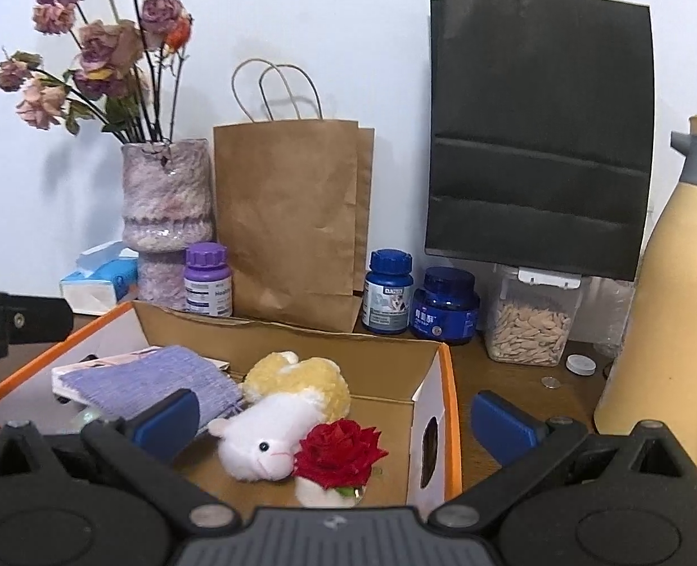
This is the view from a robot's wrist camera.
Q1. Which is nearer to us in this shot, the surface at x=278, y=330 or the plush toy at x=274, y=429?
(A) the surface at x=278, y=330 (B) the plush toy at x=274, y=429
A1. (B)

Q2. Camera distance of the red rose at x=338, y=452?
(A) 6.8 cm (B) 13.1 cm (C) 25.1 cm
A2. (C)

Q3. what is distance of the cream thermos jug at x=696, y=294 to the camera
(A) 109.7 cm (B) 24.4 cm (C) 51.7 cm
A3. (B)

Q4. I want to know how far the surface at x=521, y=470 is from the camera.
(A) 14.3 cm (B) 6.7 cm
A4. (B)

